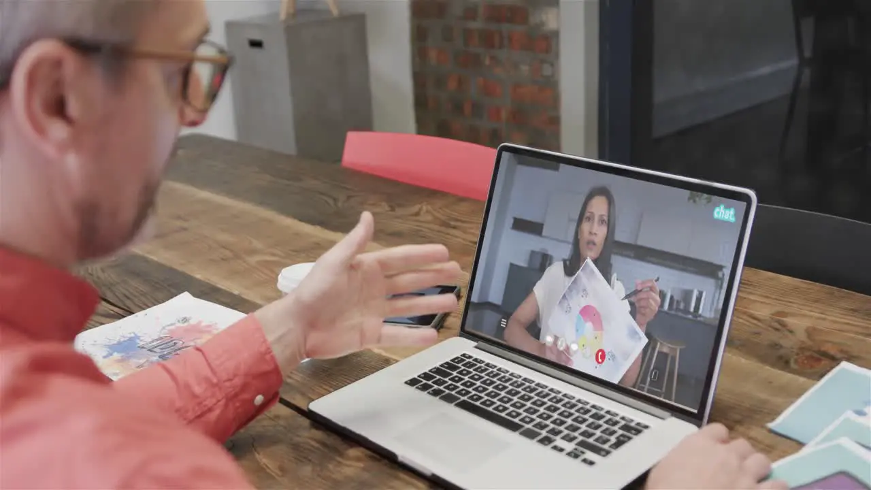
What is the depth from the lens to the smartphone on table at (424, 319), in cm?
123.7
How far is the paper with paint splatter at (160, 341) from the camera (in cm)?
125.6
